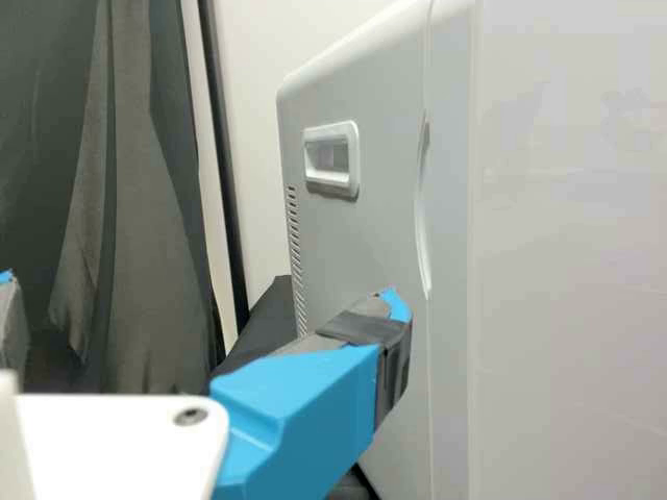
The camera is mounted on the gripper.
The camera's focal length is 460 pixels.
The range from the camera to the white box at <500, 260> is 8.5 inches.
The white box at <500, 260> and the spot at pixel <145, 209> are 29.0 inches apart.
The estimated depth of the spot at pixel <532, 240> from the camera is 8.5 inches.
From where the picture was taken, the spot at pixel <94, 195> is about 33.0 inches away.
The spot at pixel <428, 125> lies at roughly 9.1 inches from the camera.
